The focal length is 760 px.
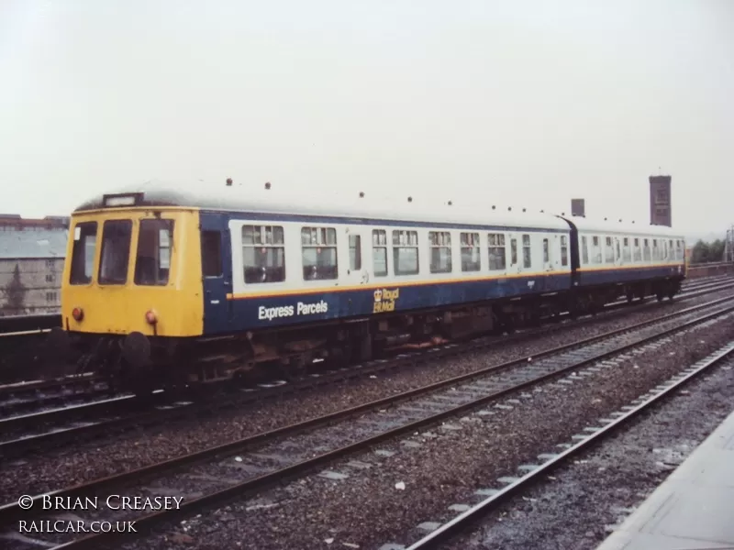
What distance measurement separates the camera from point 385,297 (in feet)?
46.4

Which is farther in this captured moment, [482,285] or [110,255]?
[482,285]

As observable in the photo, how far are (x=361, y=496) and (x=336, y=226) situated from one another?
6.65 metres

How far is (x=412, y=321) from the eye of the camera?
15477 mm

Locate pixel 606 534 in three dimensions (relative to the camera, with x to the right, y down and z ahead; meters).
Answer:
(1.89, 2.05, 6.02)

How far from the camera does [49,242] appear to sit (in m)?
41.4

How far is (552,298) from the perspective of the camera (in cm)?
2203

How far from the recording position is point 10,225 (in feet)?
141

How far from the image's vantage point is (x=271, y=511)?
21.1 ft

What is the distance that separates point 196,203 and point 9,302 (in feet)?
108

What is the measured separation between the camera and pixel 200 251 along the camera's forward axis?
1028 cm

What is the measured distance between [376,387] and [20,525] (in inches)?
262

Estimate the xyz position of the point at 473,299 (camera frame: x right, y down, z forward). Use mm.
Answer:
(2405, 547, 17141)

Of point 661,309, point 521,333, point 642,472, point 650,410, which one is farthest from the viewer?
point 661,309

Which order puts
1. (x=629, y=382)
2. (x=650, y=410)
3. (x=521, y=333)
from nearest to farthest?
1. (x=650, y=410)
2. (x=629, y=382)
3. (x=521, y=333)

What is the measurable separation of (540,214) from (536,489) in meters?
15.3

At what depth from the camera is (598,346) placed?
55.9ft

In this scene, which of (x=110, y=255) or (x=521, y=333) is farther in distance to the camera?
(x=521, y=333)

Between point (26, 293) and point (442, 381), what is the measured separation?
1268 inches

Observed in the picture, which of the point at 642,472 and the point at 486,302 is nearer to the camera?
the point at 642,472

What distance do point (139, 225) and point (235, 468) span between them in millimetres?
4211

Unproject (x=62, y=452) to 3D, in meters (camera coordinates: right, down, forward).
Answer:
(-3.30, 1.92, 8.26)

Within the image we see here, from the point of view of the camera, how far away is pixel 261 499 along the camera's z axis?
6758 mm
